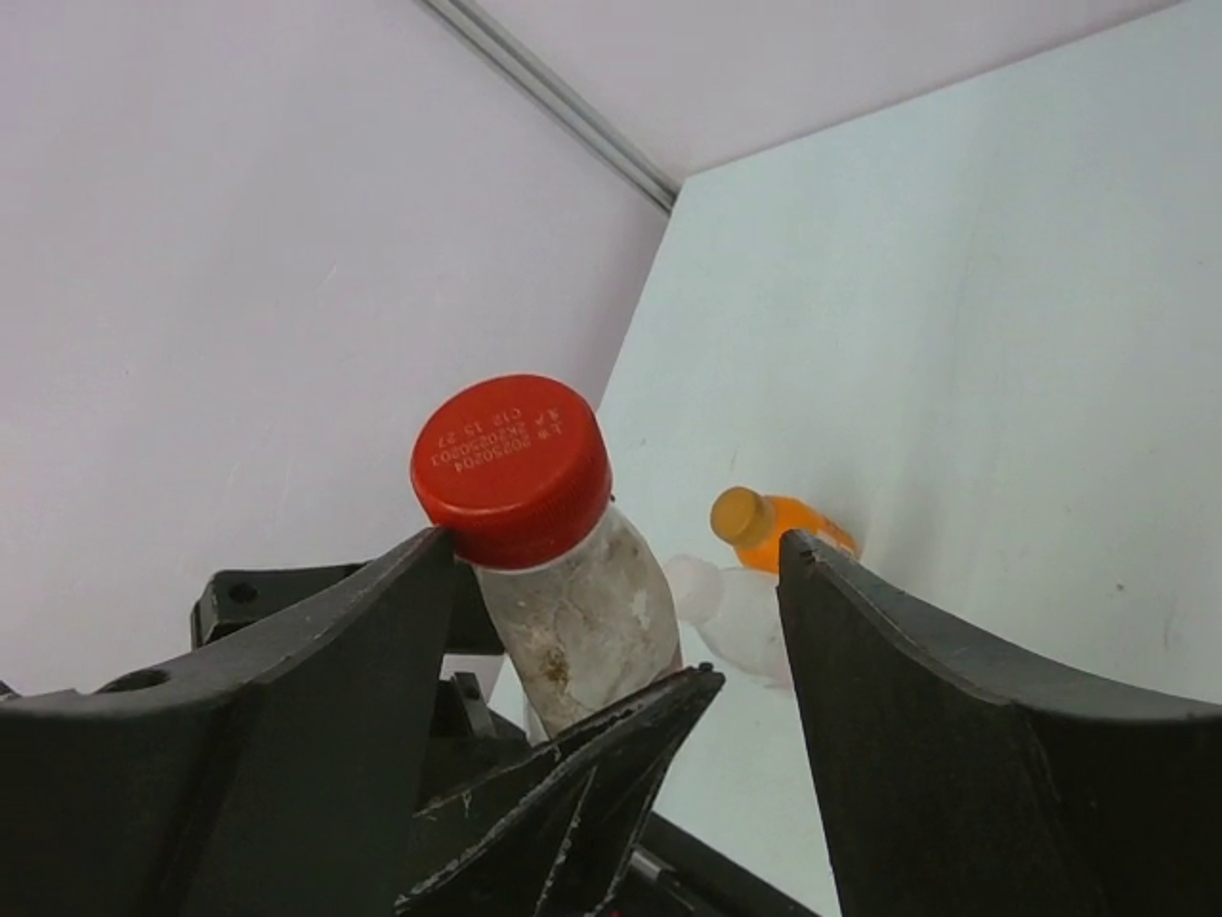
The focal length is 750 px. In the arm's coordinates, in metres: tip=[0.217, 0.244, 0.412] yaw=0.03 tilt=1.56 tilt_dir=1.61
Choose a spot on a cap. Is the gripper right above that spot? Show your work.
Cap: at (512, 469)
Where the gripper would land: (613, 547)
Offset right in the picture ~ -0.004 m
Offset up in the picture ~ 0.009 m
Picture right, in the arm's axes = (cos(yaw), sin(yaw)) = (cos(0.03), sin(0.03)) = (1.000, 0.030)
Picture up, in the arm's axes = (-sin(yaw), cos(yaw)) = (-0.030, 1.000)
Move = offset right * picture right + offset up * picture up = -0.004 * (1.000, 0.030) + 0.009 * (-0.030, 1.000) = (-0.004, 0.009) m
Target = tip + move = (0.217, 0.244) + (-0.004, 0.009) = (0.213, 0.253) m
Length of the move = sqrt((-0.004)**2 + 0.009**2) = 0.010 m
Lined up (within 0.02 m)? 0.010 < 0.02, so yes
